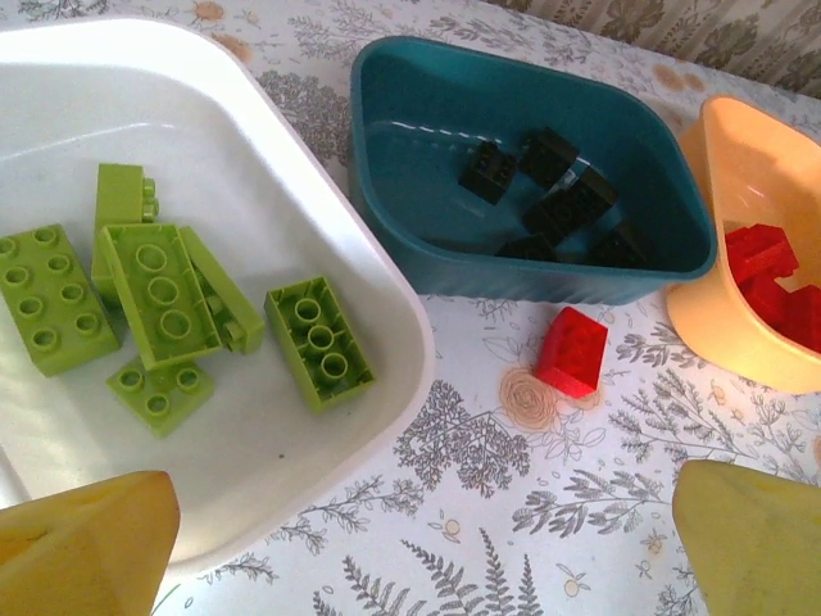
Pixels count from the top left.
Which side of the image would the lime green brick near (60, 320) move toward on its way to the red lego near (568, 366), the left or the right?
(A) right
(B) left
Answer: (A)
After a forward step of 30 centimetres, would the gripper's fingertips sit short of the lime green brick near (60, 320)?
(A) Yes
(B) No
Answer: (B)
